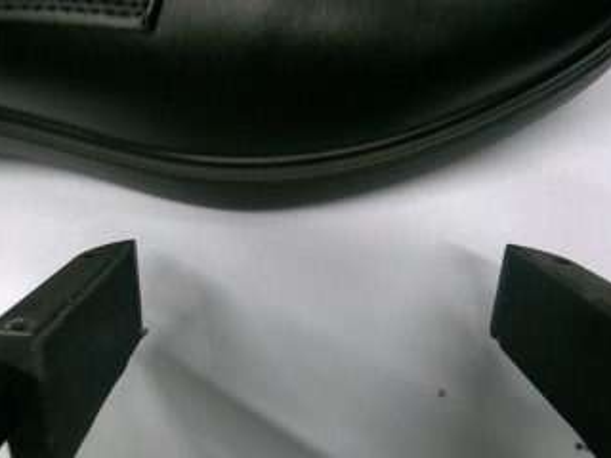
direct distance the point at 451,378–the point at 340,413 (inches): 1.2
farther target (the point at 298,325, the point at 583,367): point at 298,325
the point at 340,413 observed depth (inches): 4.1
